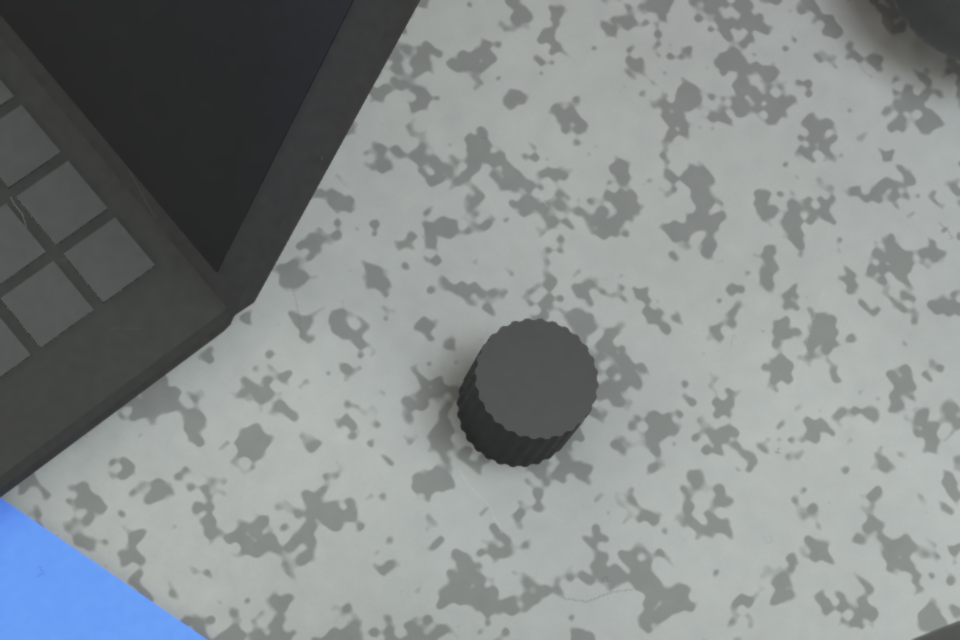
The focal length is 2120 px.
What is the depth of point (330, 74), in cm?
44.1
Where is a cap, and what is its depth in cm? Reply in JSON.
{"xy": [527, 392], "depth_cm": 52.0}
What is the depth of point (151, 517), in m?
0.524
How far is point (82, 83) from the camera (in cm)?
52.1
